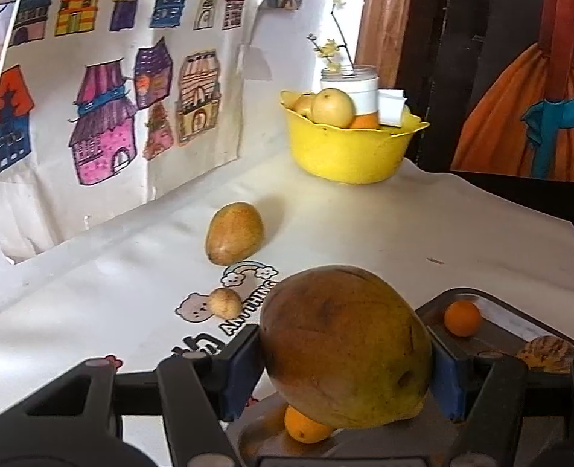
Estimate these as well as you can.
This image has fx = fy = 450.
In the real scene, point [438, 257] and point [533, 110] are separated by 27.1 inches, point to point.
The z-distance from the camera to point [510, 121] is 37.3 inches.
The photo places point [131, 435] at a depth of 10.4 inches.
